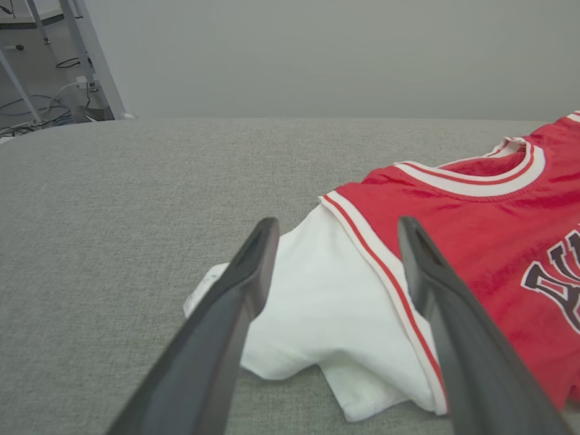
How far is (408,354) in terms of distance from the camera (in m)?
0.142

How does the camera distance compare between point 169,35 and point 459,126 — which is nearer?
point 459,126

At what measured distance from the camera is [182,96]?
2.038 feet

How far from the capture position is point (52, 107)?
1.283 metres

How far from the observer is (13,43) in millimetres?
2000

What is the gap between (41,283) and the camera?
0.200m

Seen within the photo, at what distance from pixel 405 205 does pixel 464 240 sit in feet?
0.159

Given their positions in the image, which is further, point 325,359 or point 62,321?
point 62,321

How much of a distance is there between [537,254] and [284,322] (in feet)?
0.556

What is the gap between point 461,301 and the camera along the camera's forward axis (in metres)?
0.067

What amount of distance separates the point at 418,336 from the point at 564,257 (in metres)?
0.123

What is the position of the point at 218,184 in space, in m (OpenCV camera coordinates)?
(-0.060, -0.029, 0.264)

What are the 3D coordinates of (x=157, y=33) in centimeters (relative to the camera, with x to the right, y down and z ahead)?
(-23.3, -32.5, 54.2)

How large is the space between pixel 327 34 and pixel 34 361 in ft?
1.832

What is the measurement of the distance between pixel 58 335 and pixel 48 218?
11.2 centimetres

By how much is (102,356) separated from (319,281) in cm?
11.9

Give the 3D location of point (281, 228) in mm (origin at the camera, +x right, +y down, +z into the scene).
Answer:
(-5, 7, 222)

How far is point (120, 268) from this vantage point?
204mm

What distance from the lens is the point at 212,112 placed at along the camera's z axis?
638 millimetres

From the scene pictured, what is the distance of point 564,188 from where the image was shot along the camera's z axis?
21.6 cm

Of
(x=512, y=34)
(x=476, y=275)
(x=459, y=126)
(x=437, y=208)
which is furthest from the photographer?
(x=512, y=34)

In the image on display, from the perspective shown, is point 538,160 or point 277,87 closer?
point 538,160

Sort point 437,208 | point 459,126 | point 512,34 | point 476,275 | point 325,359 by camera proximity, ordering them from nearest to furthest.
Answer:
point 325,359 → point 476,275 → point 437,208 → point 459,126 → point 512,34
